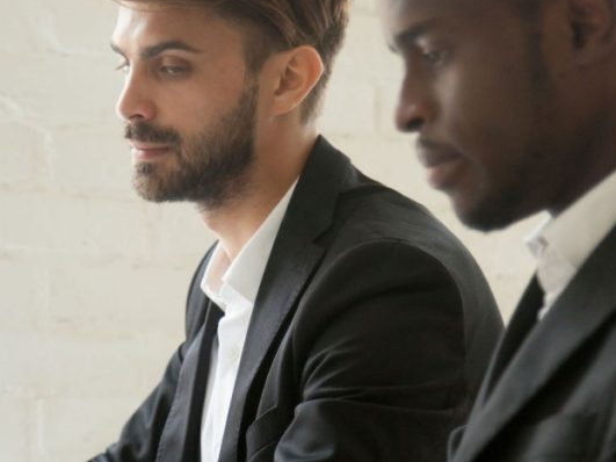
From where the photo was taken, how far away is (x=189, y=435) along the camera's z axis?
1622 millimetres

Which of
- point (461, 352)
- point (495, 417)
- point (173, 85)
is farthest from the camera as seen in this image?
point (173, 85)

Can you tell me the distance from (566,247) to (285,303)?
579 mm

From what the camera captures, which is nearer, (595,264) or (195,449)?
(595,264)

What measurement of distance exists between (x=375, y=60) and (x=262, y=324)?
74cm

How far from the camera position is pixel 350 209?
1.56m

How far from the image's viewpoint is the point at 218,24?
1.70 m

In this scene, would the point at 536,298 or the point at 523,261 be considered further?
the point at 523,261

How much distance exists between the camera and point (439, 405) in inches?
54.3

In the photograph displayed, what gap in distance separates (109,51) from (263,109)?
0.38m

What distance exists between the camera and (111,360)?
2001mm

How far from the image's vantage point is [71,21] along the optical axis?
200 centimetres

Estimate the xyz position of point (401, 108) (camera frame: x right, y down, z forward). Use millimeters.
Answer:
(64, -83, 1010)

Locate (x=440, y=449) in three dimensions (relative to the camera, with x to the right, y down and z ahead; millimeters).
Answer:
(122, 202, 1364)

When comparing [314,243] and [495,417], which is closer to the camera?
[495,417]

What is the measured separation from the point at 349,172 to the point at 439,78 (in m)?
0.64

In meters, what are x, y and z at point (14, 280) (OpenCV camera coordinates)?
(-0.39, 0.07, 1.96)

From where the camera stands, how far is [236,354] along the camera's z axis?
63.7 inches

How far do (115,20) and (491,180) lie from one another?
43.9 inches

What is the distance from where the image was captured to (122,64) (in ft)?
6.04

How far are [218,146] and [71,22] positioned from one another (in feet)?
1.37

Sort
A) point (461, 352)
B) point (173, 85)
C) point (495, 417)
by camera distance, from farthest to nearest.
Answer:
point (173, 85) > point (461, 352) > point (495, 417)

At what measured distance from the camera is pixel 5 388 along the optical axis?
195 centimetres
